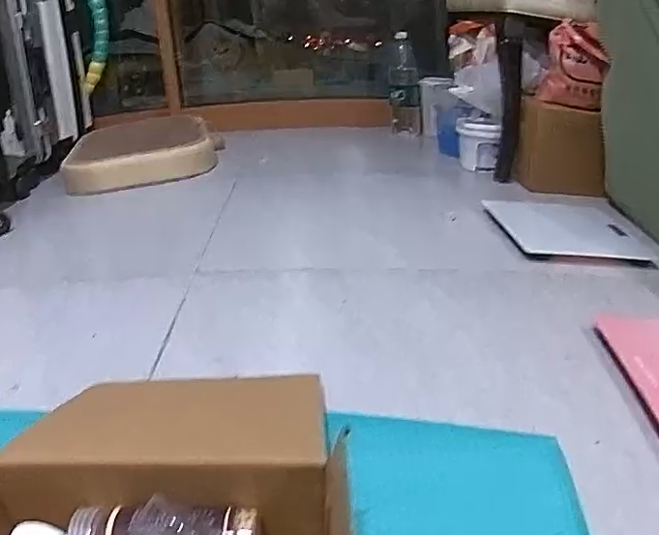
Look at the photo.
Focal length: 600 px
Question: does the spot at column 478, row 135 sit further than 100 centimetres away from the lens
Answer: Yes

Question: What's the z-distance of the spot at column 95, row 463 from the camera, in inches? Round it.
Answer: 13

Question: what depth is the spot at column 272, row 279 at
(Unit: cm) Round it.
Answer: 81

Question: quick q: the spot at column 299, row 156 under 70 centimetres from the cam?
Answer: No

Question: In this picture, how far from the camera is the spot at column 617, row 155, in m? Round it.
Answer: 1.12

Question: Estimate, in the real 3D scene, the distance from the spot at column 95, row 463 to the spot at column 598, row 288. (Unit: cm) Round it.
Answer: 72

